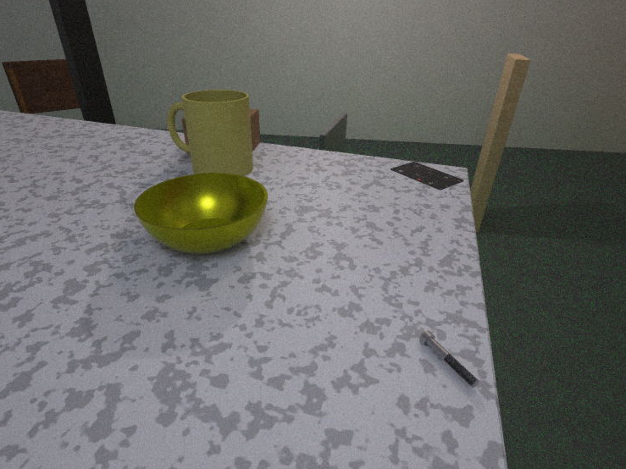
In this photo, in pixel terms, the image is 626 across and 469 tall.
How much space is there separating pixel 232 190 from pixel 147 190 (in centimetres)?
8.2

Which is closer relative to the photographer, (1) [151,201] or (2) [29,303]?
(2) [29,303]

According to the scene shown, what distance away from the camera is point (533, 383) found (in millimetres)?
1280

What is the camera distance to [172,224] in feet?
1.163

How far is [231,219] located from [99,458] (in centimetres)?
23.3

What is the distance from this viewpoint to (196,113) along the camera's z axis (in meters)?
0.431

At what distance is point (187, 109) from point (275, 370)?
34.1 centimetres

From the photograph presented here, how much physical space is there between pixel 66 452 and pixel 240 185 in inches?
10.09

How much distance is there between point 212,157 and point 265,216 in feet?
0.410

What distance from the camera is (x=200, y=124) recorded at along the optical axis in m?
0.437

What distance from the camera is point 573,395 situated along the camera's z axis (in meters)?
1.246

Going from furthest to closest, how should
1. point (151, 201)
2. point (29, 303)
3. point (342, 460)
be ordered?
point (151, 201) → point (29, 303) → point (342, 460)

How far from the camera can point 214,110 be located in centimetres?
42.7

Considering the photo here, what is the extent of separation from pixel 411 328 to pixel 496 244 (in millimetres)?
2021

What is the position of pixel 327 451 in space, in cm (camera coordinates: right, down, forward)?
(0.7, 11.0, 18.7)

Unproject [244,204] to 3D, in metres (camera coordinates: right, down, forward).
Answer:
(-0.071, -0.031, 0.374)

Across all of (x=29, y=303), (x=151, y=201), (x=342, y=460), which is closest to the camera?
(x=342, y=460)

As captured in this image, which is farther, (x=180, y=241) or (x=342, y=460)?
(x=180, y=241)

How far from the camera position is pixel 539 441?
1.110 meters

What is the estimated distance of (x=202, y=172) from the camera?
1.546 ft

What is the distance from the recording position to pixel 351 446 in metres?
0.189

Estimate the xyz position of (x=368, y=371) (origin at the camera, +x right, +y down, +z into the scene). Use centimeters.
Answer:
(3.4, 8.5, 22.9)
